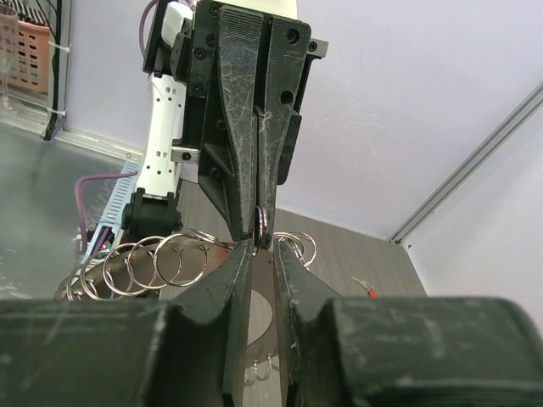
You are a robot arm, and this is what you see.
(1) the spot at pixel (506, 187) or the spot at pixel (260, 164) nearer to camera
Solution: Should be the spot at pixel (260, 164).
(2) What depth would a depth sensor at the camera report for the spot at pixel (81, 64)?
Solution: 68.3 cm.
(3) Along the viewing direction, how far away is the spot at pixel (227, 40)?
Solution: About 16.5 cm from the camera.
